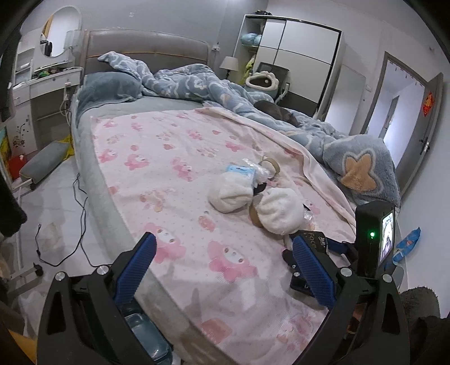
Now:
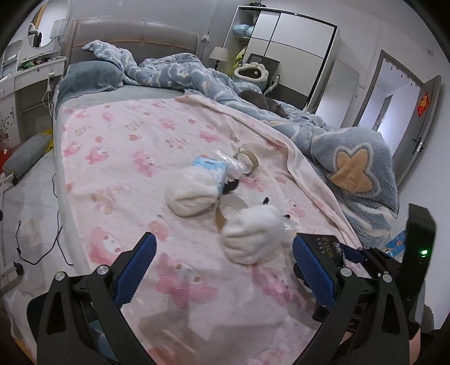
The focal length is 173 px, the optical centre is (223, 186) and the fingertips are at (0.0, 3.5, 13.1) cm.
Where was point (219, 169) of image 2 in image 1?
[249, 174]
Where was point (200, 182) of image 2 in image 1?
[239, 184]
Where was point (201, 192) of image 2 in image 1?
[241, 192]
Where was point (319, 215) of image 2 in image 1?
[332, 212]
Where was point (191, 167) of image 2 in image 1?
[227, 172]
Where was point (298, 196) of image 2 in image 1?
[314, 196]
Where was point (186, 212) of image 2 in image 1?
[228, 209]
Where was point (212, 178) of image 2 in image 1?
[248, 181]
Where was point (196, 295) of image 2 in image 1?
[241, 272]
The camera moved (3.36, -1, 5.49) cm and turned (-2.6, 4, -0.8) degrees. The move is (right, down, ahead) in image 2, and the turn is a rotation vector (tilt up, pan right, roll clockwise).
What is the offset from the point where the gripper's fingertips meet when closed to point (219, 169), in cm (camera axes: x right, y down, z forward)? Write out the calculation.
Same point in image 1: (249, 174)
Lens distortion: small
With the camera's turn undone = (249, 174) rotated by (2.6, -4, 0.8) degrees = (237, 166)
Disparity in x = 237 - 219 = 18 px
Pixels from centre = 237 - 223 = 14 px
Depth = (focal length × move right - pixels from centre × move ahead) / disparity = (173 × 3.36 - 14 × 5.49) / 18 = (581.28 - 76.86) / 18 = 504.42 / 18 = 28.0 cm
Right of the camera = (x - centre x) × depth / focal length = (219 - 223) × 28.0 / 173 = -0.6 cm
Down from the camera = (y - centre y) × depth / focal length = (169 - 186) × 28.0 / 173 = -2.8 cm
From the fingertips = (right, down, depth) - fingertips = (-0.6, -2.8, 28.0) - (0.0, 3.5, 13.1) = (-0.6, -6.3, 14.9) cm
Would closing now pinch that exact spot? no
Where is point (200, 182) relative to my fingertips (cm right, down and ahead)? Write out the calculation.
Same point in image 1: (239, 184)
Lens distortion: small
With the camera's turn undone = (239, 184) rotated by (2.6, -4, 0.8) degrees = (227, 176)
Disparity in x = 227 - 200 = 27 px
Pixels from centre = 227 - 223 = 4 px
Depth = (focal length × move right - pixels from centre × move ahead) / disparity = (173 × 3.36 - 4 × 5.49) / 27 = (581.28 - 21.96) / 27 = 559.32 / 27 = 20.7 cm
Right of the camera = (x - centre x) × depth / focal length = (200 - 223) × 20.7 / 173 = -2.8 cm
Down from the camera = (y - centre y) × depth / focal length = (182 - 186) × 20.7 / 173 = -0.5 cm
From the fingertips = (right, down, depth) - fingertips = (-2.8, -0.5, 20.7) - (0.0, 3.5, 13.1) = (-2.8, -4.0, 7.6) cm
Would closing now pinch that exact spot? no
